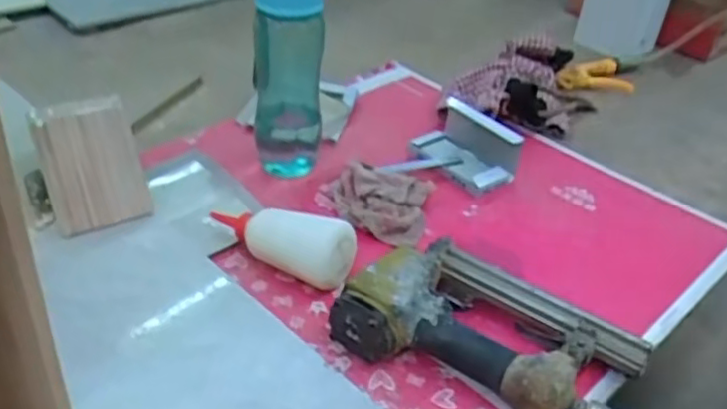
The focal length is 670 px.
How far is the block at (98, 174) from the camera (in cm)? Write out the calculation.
Edges: (73, 101), (107, 225)
Physical size ≈ 12.5 cm
Size in the image = √((107 - 73)² + (225 - 101)²) = 129 px
Depth = focal length × physical size / size in the image = 670 × 12.5 / 129 = 64.9 cm
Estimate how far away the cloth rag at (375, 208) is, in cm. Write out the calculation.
Edges: (314, 196), (425, 226)
Physical size ≈ 12.9 cm
Size in the image = √((425 - 314)² + (226 - 196)²) = 115 px
Depth = focal length × physical size / size in the image = 670 × 12.9 / 115 = 75.2 cm
